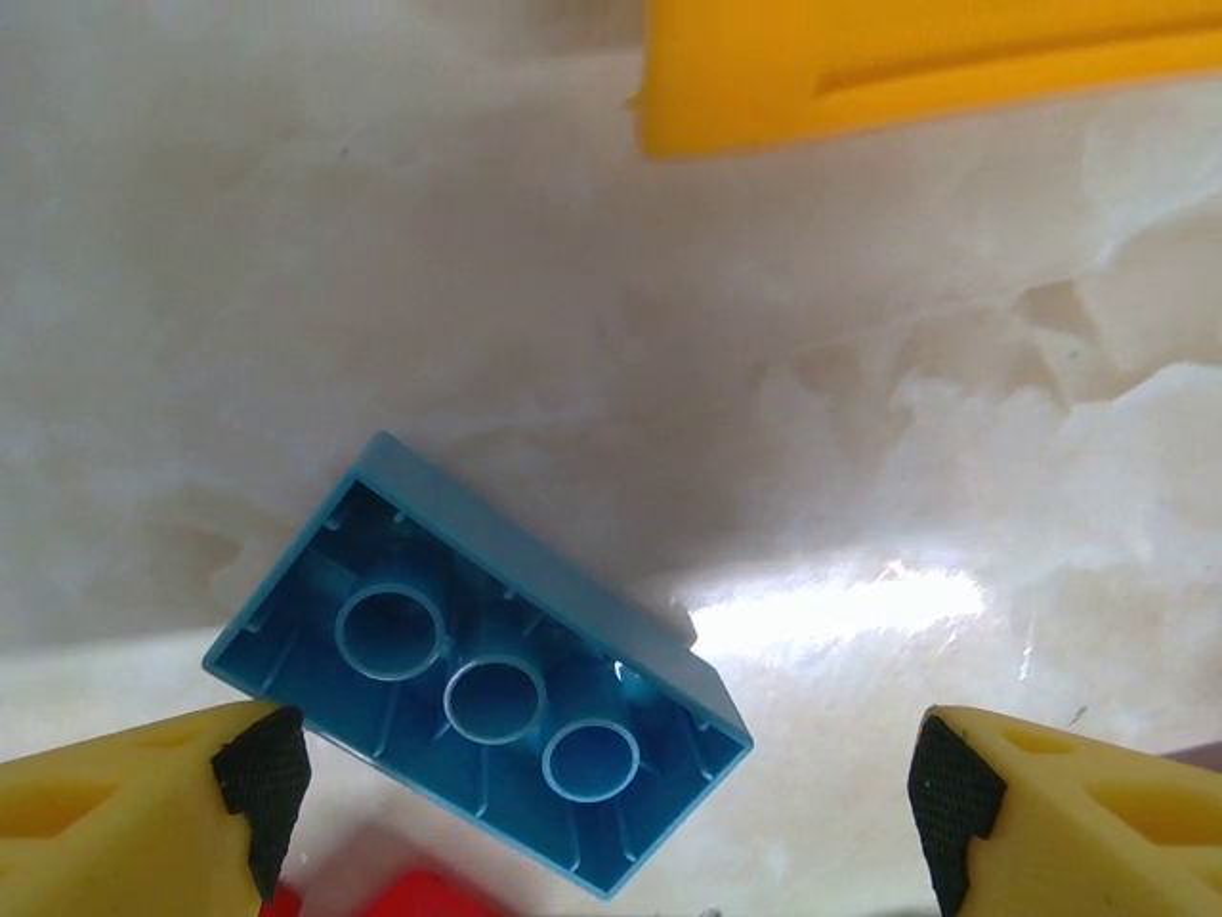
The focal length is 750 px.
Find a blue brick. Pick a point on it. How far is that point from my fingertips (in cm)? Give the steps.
Where the fingertips would meet: pixel (604, 739), depth ≈ 9.4 cm
Blue brick: pixel (434, 640), depth ≈ 9.4 cm
Ahead = object depth − fingertip depth = 9.4 − 9.4 = 0.0 cm
Right of the fingertips ≈ -2.1 cm
Down from the fingertips ≈ -1.2 cm
Total distance = √(ahead² + right² + down²) = √(0.0² + (-2.1)² + (-1.2)²) = 2.4 cm
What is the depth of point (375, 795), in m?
0.12
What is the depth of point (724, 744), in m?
0.10
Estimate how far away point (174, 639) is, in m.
0.11
